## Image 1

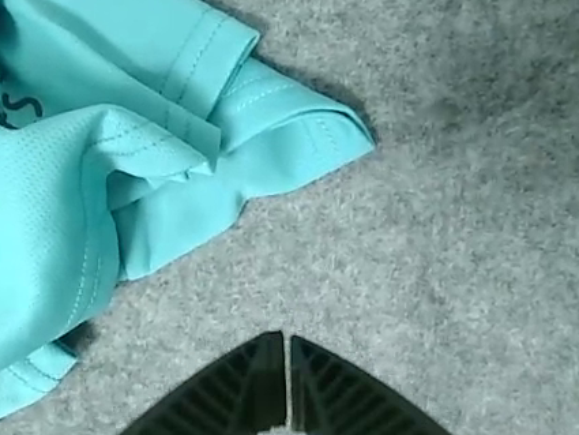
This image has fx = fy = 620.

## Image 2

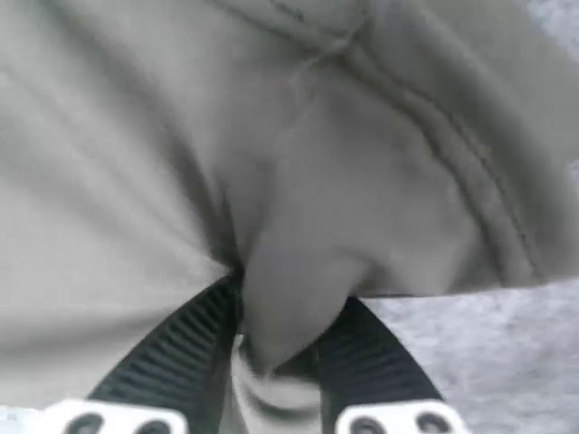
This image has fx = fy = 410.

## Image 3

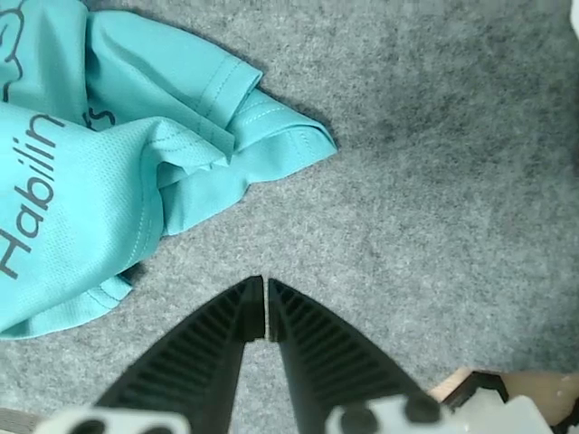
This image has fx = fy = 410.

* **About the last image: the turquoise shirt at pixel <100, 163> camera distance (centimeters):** 15.4
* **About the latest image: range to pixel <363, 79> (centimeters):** 17.3
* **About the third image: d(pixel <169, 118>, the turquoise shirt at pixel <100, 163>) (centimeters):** 3.7
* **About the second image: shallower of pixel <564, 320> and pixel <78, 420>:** pixel <78, 420>
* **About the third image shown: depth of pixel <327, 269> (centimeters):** 20.4
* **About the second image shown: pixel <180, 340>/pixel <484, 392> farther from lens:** pixel <484, 392>
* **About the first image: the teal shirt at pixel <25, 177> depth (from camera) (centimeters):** 15.8
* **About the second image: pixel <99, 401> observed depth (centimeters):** 7.7
